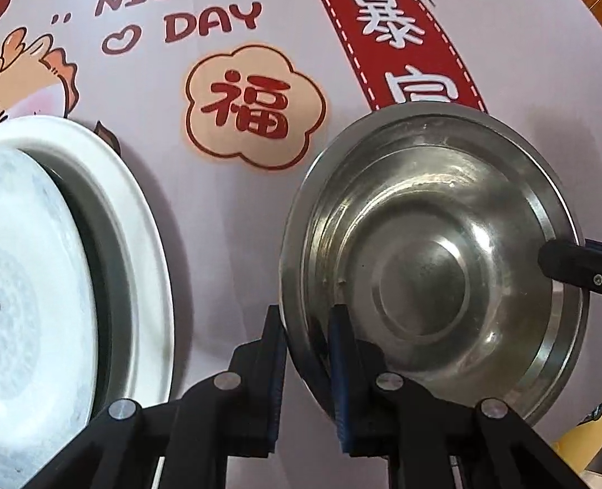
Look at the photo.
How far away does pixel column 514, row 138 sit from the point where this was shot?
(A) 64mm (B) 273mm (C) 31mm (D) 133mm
D
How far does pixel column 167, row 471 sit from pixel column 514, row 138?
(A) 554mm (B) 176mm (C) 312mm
B
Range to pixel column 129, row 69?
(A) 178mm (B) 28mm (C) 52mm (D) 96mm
A
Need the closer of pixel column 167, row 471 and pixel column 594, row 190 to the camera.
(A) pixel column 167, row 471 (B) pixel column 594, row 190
A
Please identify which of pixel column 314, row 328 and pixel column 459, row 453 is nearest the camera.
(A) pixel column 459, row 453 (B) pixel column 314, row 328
A
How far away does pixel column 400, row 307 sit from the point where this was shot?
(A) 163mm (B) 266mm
A
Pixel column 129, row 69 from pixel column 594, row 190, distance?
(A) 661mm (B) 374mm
B
